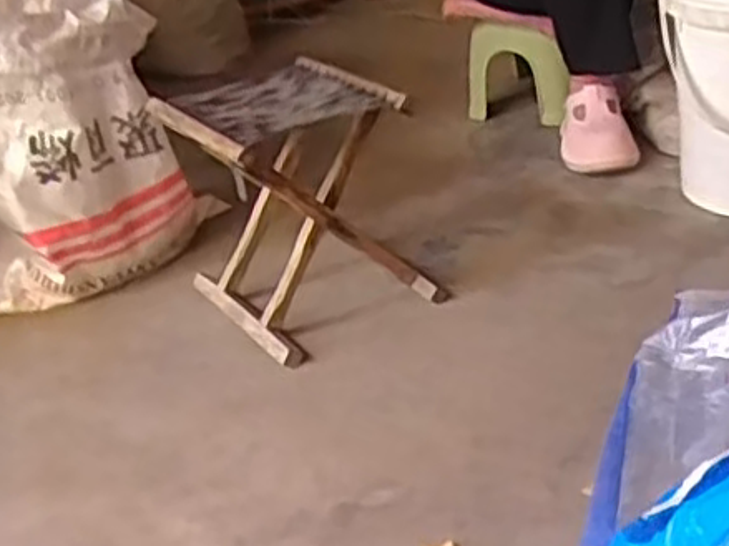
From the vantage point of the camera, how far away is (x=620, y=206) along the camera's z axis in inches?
61.70

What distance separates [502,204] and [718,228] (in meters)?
0.356

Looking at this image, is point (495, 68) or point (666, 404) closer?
point (666, 404)

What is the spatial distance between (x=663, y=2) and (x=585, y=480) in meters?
0.740

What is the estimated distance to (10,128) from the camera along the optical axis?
1.460 m

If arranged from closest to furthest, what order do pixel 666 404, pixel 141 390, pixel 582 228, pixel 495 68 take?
pixel 666 404 → pixel 141 390 → pixel 582 228 → pixel 495 68

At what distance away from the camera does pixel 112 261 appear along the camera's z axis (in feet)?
5.189

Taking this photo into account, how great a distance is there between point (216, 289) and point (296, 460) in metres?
0.407

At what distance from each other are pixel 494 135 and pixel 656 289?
0.614m

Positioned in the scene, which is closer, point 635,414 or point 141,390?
point 635,414

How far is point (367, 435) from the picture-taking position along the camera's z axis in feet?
3.786

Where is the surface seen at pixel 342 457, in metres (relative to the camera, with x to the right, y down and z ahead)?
(-0.023, 0.210, 1.142)

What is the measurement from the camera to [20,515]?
114.1 centimetres

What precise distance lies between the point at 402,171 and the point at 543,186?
11.77 inches

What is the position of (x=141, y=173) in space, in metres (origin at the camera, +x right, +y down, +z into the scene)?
(-0.328, -0.146, 1.564)

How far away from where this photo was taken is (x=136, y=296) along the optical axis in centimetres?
158.3

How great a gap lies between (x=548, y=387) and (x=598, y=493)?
22.5cm

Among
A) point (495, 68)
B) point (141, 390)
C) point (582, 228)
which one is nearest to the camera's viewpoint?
point (141, 390)

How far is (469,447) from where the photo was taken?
1116mm

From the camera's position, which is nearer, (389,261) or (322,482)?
(322,482)

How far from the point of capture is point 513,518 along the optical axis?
102.0cm

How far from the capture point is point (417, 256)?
1.507m

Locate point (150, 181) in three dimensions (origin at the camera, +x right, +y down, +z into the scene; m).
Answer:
(-0.319, -0.135, 1.575)
